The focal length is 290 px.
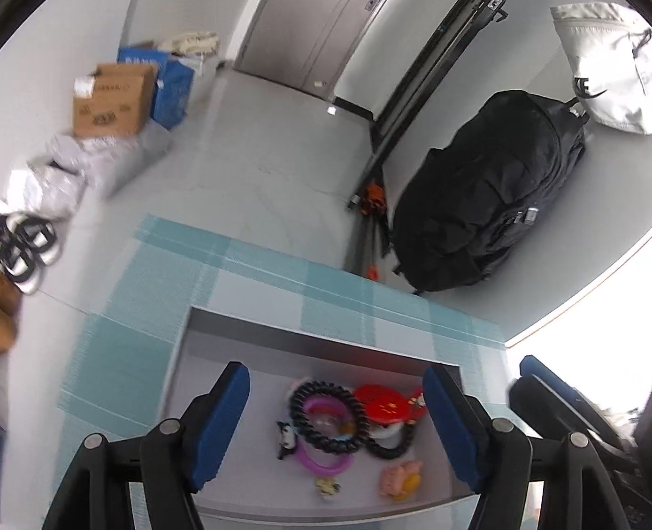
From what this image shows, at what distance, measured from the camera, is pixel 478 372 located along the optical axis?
0.890 feet

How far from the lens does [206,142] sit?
1.070m

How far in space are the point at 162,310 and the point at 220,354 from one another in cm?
5.8

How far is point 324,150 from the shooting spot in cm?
142.6

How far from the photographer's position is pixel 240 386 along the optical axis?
0.097m

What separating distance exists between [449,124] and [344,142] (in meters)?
0.857

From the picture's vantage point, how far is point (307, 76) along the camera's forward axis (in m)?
1.944

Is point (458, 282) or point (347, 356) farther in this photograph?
point (458, 282)

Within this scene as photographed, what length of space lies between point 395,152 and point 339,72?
1.204m

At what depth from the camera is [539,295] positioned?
14.95 inches

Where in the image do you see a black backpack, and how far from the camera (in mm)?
(490, 196), 392 mm

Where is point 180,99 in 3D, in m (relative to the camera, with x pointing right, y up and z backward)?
(-0.612, 0.716, -0.963)

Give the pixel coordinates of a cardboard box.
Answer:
(112,102)

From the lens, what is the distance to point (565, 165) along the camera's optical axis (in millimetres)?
324

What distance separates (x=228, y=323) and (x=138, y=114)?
918mm

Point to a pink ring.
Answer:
(323, 464)

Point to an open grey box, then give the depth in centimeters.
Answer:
(316,346), 15.6 centimeters

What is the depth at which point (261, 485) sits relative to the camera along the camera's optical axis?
13.2 centimetres

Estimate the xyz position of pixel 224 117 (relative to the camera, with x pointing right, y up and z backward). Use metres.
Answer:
(-0.514, 0.762, -1.271)

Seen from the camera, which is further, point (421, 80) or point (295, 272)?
point (421, 80)
